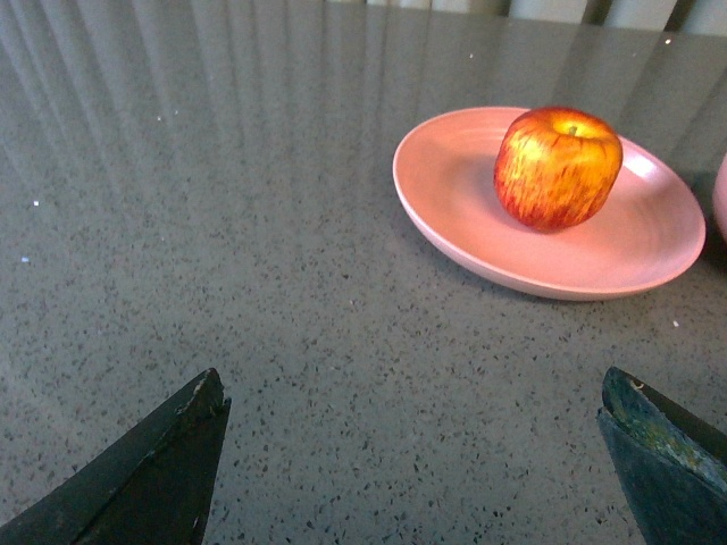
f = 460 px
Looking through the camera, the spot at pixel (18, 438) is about 19.2 cm away.
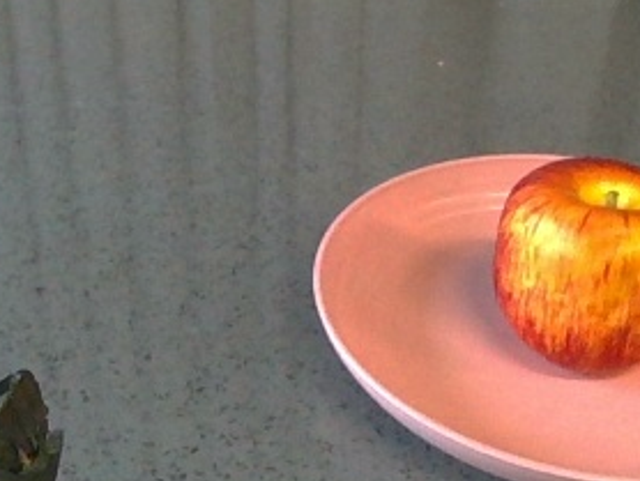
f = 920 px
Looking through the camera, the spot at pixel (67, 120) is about 51.3 cm away.
